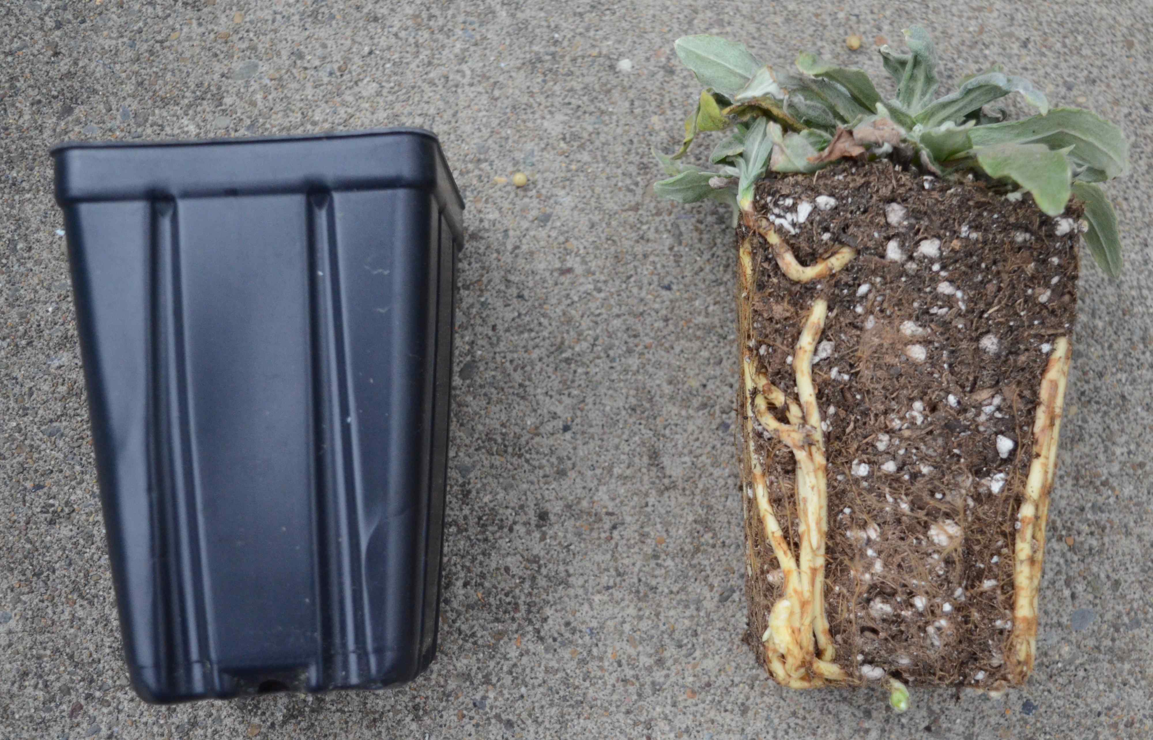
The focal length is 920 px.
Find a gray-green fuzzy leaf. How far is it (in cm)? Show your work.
Position in the image: (1063, 133)
Opposite edges: (975, 128), (1128, 152)
Apparent size = sqrt((1128 - 975)^2 + (152 - 128)^2) = 155 px
Actual size: about 3.4 cm
Depth = focal length * actual size / apparent size = 920 * 3.4 / 155 = 20.2 cm
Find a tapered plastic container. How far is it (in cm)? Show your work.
Position in the image: (270, 401)
Opposite edges: (256, 143), (284, 687)
Apparent size = sqrt((284 - 256)^2 + (687 - 143)^2) = 545 px
Actual size: about 12.3 cm
Depth = focal length * actual size / apparent size = 920 * 12.3 / 545 = 20.8 cm
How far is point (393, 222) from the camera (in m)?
0.207
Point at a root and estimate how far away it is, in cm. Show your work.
Position in the image: (806, 443)
Opposite edges: (747, 239), (810, 685)
Apparent size = sqrt((810 - 747)^2 + (685 - 239)^2) = 450 px
Actual size: about 10.5 cm
Depth = focal length * actual size / apparent size = 920 * 10.5 / 450 = 21.5 cm
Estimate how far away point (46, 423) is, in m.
0.258
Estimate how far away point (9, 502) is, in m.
0.256
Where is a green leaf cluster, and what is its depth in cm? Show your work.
Position in the image: (890, 127)
Opposite edges: (697, 106), (1126, 162)
Apparent size = sqrt((1126 - 697)^2 + (162 - 106)^2) = 433 px
Actual size: about 9.9 cm
Depth = focal length * actual size / apparent size = 920 * 9.9 / 433 = 21.0 cm
